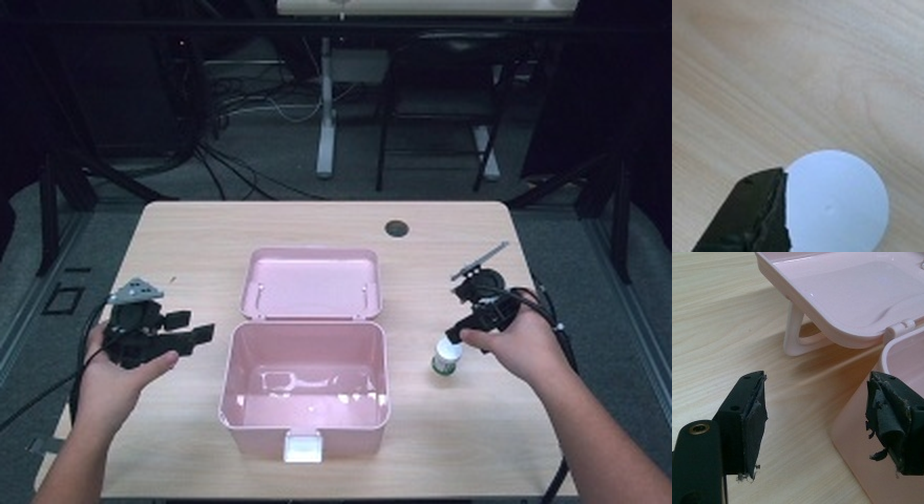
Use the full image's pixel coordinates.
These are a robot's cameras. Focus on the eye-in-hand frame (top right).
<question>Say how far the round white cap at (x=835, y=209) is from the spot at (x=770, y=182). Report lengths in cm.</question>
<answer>5.6cm</answer>
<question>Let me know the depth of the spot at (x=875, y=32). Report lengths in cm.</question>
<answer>21.4cm</answer>
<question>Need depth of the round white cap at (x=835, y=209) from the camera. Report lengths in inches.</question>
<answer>5.8in</answer>
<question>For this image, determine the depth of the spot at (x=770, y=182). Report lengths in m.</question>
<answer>0.098m</answer>
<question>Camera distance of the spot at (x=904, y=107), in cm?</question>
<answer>20.7cm</answer>
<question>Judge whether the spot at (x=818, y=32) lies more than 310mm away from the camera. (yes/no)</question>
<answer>no</answer>
